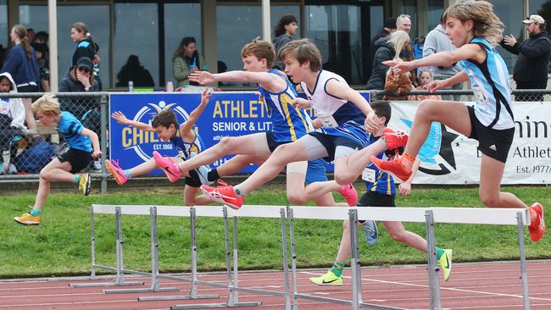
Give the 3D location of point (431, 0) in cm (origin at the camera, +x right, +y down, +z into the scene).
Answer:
(345, -343, 2342)

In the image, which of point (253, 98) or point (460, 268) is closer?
point (460, 268)

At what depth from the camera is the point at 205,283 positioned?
10789 mm

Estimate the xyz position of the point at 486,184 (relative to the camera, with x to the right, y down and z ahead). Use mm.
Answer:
(1659, 229, 8281)

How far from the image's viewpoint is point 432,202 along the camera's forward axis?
53.5 feet

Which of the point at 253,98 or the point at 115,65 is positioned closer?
the point at 253,98

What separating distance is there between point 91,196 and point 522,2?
35.9 feet

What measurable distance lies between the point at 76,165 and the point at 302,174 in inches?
188

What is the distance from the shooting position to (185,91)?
17656 millimetres

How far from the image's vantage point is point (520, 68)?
18.0 meters

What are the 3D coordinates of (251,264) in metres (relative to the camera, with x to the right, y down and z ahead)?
(-0.32, 1.46, 14.04)

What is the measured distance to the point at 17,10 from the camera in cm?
2192

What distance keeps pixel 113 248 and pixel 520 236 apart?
883cm

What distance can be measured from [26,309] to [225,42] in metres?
13.4

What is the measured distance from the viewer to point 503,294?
35.9ft

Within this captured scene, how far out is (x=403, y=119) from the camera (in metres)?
16.7

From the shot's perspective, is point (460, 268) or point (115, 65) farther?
point (115, 65)

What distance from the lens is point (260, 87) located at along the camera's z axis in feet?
34.0

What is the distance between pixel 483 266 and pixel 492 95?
6.37m

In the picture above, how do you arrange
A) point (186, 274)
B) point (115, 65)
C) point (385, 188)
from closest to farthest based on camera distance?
1. point (385, 188)
2. point (186, 274)
3. point (115, 65)

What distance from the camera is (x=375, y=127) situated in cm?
870

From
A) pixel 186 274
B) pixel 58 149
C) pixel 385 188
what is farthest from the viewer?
pixel 58 149

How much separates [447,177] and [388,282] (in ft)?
16.8
